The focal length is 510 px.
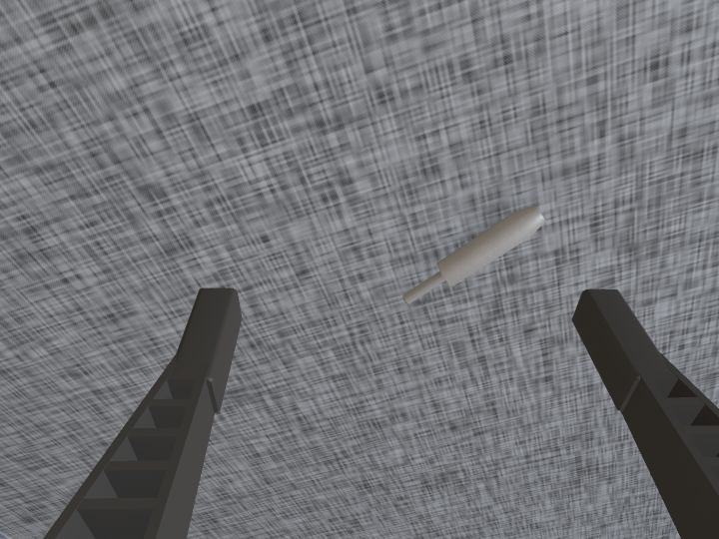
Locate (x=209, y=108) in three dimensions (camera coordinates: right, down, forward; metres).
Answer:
(-0.043, -0.046, 0.145)

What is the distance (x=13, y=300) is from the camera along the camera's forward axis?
18.2cm

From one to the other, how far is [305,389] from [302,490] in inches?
3.23

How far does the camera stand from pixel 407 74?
143mm

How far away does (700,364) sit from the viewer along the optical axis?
0.23 m

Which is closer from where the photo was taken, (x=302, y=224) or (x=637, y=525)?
(x=302, y=224)

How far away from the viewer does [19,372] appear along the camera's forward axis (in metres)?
0.20

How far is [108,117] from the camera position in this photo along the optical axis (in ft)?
0.47

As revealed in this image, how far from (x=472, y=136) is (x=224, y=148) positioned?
76mm

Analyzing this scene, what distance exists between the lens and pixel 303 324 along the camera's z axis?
19.8cm

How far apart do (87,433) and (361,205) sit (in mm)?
169

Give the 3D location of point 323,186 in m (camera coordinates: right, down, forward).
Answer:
(-0.012, -0.027, 0.162)

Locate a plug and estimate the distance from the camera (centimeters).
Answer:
[481,250], 17.0 centimeters

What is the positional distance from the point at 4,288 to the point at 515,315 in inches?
7.47

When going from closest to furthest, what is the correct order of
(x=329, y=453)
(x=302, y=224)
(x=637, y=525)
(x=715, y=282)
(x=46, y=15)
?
(x=46, y=15)
(x=302, y=224)
(x=715, y=282)
(x=329, y=453)
(x=637, y=525)

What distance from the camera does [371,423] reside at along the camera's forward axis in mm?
239

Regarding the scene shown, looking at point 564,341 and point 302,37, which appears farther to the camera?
point 564,341

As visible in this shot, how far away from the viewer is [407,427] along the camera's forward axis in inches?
9.55
